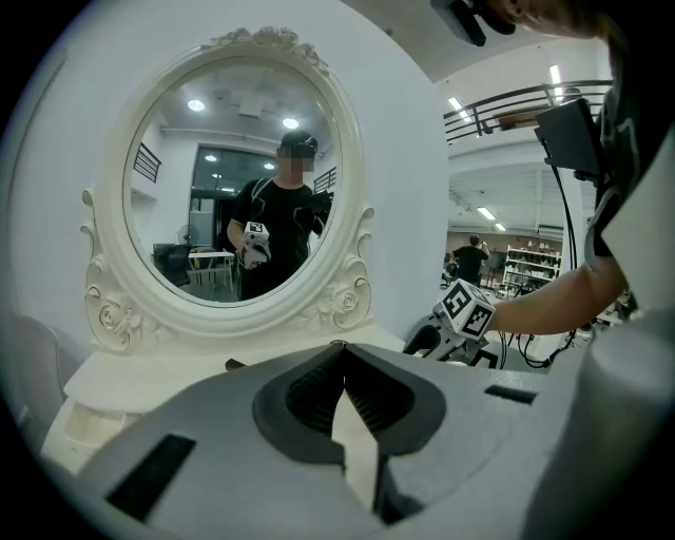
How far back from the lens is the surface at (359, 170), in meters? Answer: About 0.333 meters from the camera.
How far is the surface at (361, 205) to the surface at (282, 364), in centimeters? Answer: Roughly 34.8 centimeters.
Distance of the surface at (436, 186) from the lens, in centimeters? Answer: Somewhere near 56.6 centimeters.
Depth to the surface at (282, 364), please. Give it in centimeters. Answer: About 6.9 centimeters.
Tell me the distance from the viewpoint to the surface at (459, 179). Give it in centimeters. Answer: Estimated at 226.1 centimeters.
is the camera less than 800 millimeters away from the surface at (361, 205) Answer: Yes
